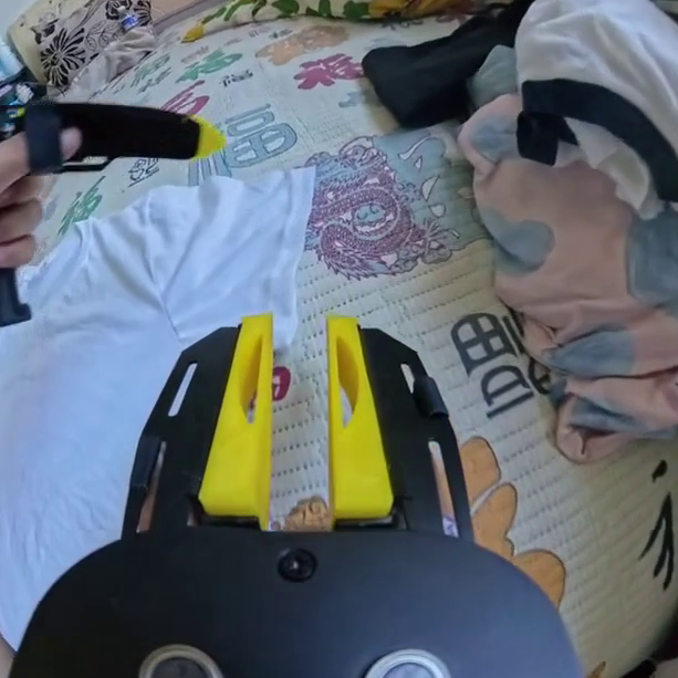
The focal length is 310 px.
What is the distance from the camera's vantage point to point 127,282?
26.7 cm

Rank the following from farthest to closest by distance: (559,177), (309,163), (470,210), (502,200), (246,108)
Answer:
(246,108) → (309,163) → (470,210) → (502,200) → (559,177)

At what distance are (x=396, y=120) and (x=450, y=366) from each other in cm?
27.5

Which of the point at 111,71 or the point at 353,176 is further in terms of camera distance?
the point at 111,71

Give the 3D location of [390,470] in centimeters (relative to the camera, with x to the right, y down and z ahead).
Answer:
(1.2, 3.0, 6.8)

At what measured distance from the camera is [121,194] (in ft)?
1.10

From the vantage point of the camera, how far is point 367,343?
102 millimetres

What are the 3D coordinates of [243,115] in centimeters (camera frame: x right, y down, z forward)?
(-12.2, -30.6, 34.4)

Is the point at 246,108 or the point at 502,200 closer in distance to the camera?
the point at 502,200

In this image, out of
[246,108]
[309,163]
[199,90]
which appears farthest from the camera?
[199,90]

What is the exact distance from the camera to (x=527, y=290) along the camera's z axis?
0.19 metres

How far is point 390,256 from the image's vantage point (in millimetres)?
234

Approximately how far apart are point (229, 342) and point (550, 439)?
0.671 ft

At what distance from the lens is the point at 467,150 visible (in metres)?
0.22

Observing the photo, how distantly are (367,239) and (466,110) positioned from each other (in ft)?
0.70

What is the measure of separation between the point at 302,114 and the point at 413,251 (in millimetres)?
247

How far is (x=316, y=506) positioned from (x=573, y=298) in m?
0.20

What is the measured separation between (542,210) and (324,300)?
0.552ft

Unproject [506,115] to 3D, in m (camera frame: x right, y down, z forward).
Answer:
(0.142, -0.176, 0.195)

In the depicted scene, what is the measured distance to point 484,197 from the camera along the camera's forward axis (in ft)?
0.71

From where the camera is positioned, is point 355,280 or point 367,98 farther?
point 367,98

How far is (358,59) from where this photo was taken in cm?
37.2

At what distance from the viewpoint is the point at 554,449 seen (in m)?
0.17
